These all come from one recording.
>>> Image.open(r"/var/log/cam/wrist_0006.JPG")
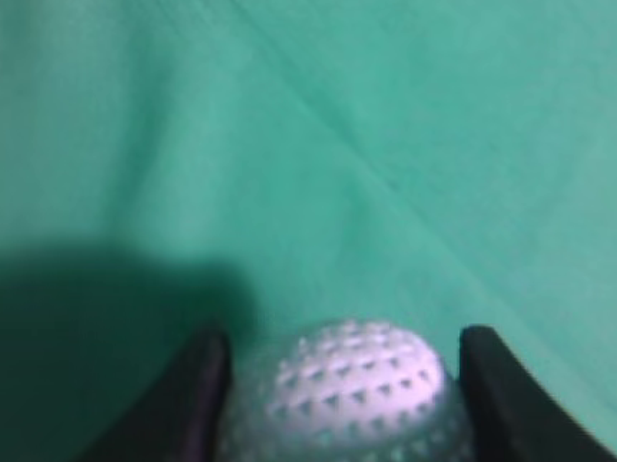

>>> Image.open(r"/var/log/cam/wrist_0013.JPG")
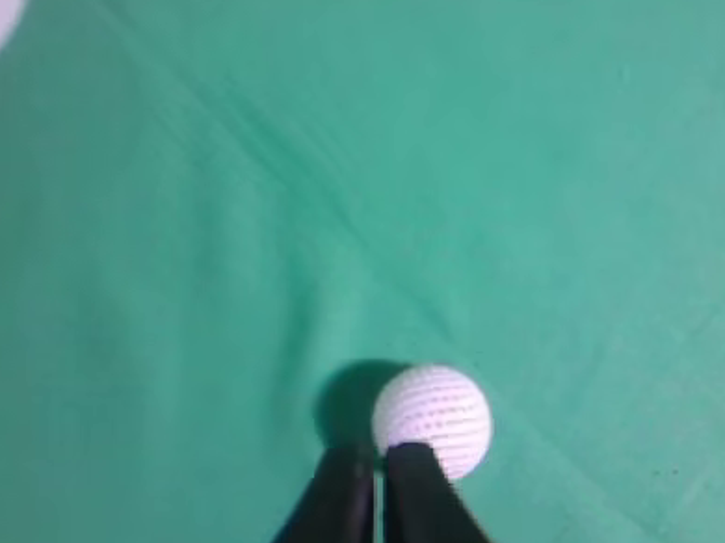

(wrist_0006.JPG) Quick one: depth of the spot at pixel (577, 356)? It's roughly 188 millimetres from the lens.
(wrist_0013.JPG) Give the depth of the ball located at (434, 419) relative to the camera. Somewhere near 303 millimetres.
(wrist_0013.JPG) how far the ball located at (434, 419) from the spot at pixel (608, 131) Best guess: 134 millimetres.
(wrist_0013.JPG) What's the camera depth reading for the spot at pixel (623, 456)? 335 millimetres, roughly.
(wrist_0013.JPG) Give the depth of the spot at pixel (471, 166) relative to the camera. About 353 millimetres from the camera.
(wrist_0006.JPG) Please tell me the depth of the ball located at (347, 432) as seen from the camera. Around 99 millimetres.
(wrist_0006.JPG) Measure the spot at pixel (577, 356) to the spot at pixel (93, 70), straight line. Roughly 155 millimetres.
